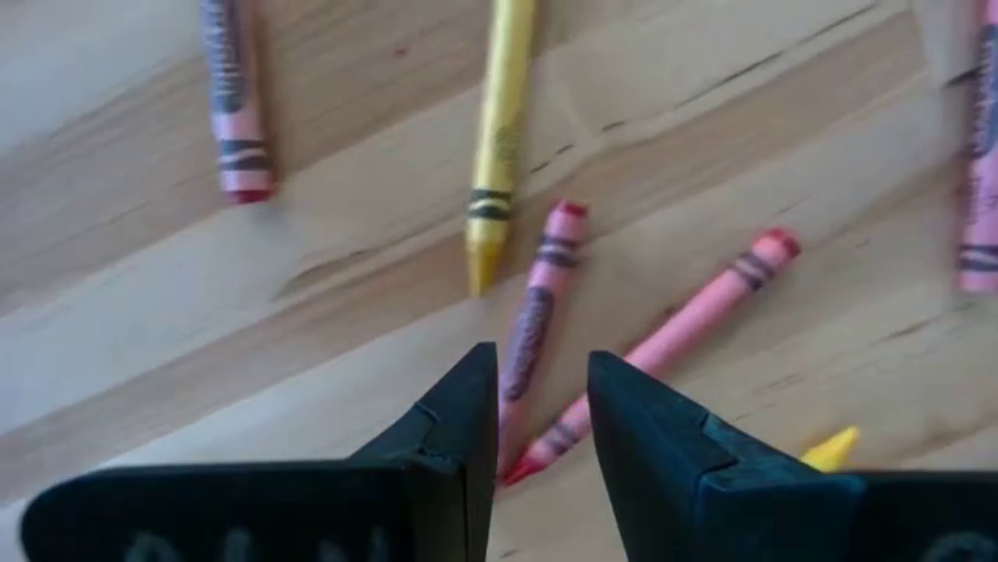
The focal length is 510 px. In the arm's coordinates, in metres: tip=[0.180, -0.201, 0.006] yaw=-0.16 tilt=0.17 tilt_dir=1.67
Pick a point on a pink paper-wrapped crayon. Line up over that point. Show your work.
Pink paper-wrapped crayon: at (555, 259)
Where the gripper would land: (553, 343)
Error right in the image ≈ 0.000 m
Error up in the image ≈ 0.021 m
Image right, in the arm's axes = (cos(yaw), sin(yaw)) = (cos(-0.16), sin(-0.16)) = (0.987, -0.159)
Image up, in the arm's axes = (-sin(yaw), cos(yaw)) = (0.159, 0.987)
Move = error right × image right + error up × image up = 0.000 × (0.987, -0.159) + 0.021 × (0.159, 0.987) = (0.003, 0.021) m
Target = tip + move = (0.180, -0.201) + (0.003, 0.021) = (0.183, -0.180) m
Distance to move = √(0.003² + 0.021²) = 0.021 m
Lined up before the move (within 0.02 m)? 0.021 ≥ 0.02, so no
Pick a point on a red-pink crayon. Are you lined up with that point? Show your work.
Red-pink crayon: at (223, 61)
Where the gripper would land: (553, 343)
Error right in the image ≈ -0.073 m
Error up in the image ≈ 0.065 m
Image right, in the arm's axes = (cos(yaw), sin(yaw)) = (cos(-0.16), sin(-0.16)) = (0.987, -0.159)
Image up, in the arm's axes = (-sin(yaw), cos(yaw)) = (0.159, 0.987)
Move = error right × image right + error up × image up = -0.073 × (0.987, -0.159) + 0.065 × (0.159, 0.987) = (-0.062, 0.076) m
Target = tip + move = (0.180, -0.201) + (-0.062, 0.076) = (0.118, -0.125) m
Distance to move = √((-0.062)² + 0.076²) = 0.098 m
Lined up (within 0.02 m)? 0.098 ≥ 0.02, so no
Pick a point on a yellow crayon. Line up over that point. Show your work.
Yellow crayon: at (496, 158)
Where the gripper would land: (553, 343)
Error right in the image ≈ -0.014 m
Error up in the image ≈ 0.044 m
Image right, in the arm's axes = (cos(yaw), sin(yaw)) = (cos(-0.16), sin(-0.16)) = (0.987, -0.159)
Image up, in the arm's axes = (-sin(yaw), cos(yaw)) = (0.159, 0.987)
Move = error right × image right + error up × image up = -0.014 × (0.987, -0.159) + 0.044 × (0.159, 0.987) = (-0.007, 0.046) m
Target = tip + move = (0.180, -0.201) + (-0.007, 0.046) = (0.173, -0.155) m
Distance to move = √((-0.007)² + 0.046²) = 0.047 m
Lined up before the move (within 0.02 m)? 0.047 ≥ 0.02, so no
